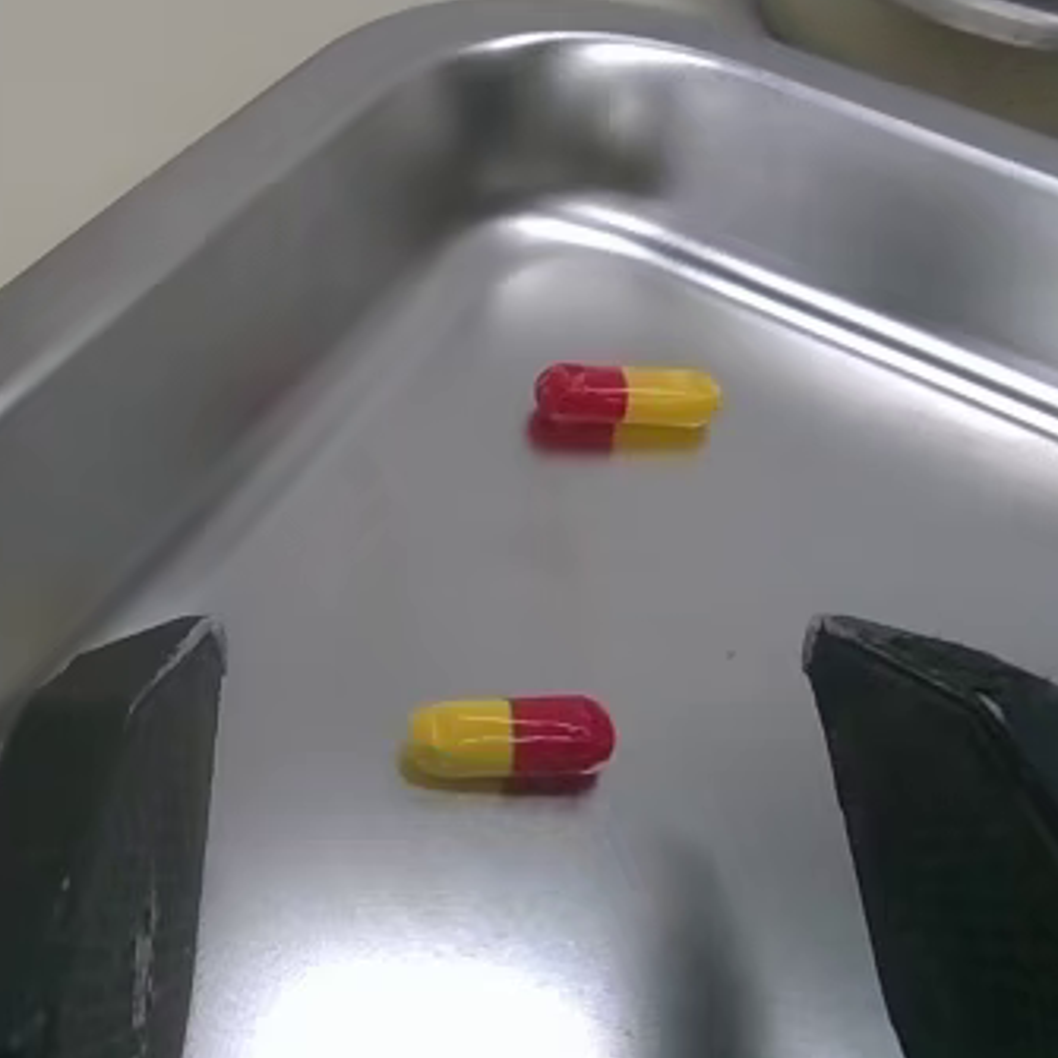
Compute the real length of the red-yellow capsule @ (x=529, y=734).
1.9 centimetres

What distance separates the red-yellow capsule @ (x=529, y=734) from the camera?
11.7 centimetres

